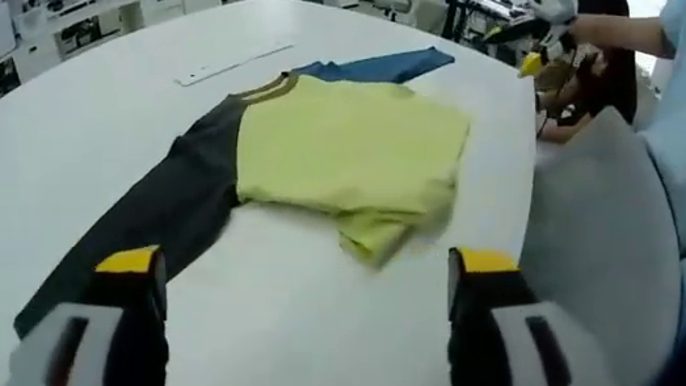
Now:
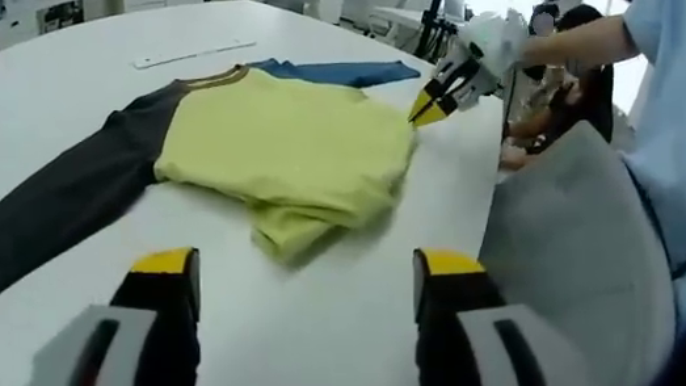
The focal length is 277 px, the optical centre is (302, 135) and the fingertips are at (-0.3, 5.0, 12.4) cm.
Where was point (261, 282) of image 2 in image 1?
[348, 285]
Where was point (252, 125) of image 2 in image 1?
[316, 135]
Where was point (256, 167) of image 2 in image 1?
[331, 178]
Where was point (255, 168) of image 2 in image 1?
[330, 179]
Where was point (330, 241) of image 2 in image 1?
[404, 241]
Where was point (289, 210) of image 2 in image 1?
[369, 216]
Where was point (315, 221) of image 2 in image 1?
[392, 223]
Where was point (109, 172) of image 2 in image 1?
[190, 201]
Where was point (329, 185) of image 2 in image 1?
[399, 188]
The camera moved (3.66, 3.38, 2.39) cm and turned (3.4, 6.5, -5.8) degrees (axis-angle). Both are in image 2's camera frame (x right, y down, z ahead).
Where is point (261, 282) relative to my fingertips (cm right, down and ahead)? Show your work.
Same point in image 1: (348, 285)
Lens distortion: too large to triangulate
Depth by eye ≈ 17.8 cm
Right of the camera ≈ -3.0 cm
Down from the camera ≈ 10.6 cm
Offset = (right, down, depth) − fingertips = (-3.0, 10.6, 17.8) − (-0.3, 5.0, 12.4) = (-2.7, 5.6, 5.4) cm
Between the fingers? no
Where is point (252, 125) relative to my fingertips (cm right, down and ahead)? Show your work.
Same point in image 1: (316, 135)
Lens distortion: small
Corrected for the turn = (316, 135) rotated by (-3.4, -6.5, 5.8) degrees = (284, 151)
Shift in x = 284 − 252 = 32 px
Pixels from centre = 284 − 302 = -18 px
Depth = (focal length × move right − pixels from centre × move ahead) / shift = (277 × 3.66 − (-18) × 2.39) / 32 = (1013.82 − (-43.02)) / 32 = 1056.84 / 32 = 33.0 cm
Right of the camera = (x − centre x) × depth / focal length = (252 − 302) × 33.0 / 277 = -6.0 cm
Down from the camera = (y − centre y) × depth / focal length = (125 − 135) × 33.0 / 277 = -1.2 cm
Offset = (right, down, depth) − fingertips = (-6.0, -1.2, 33.0) − (-0.3, 5.0, 12.4) = (-5.7, -6.2, 20.6) cm
Between the fingers? no
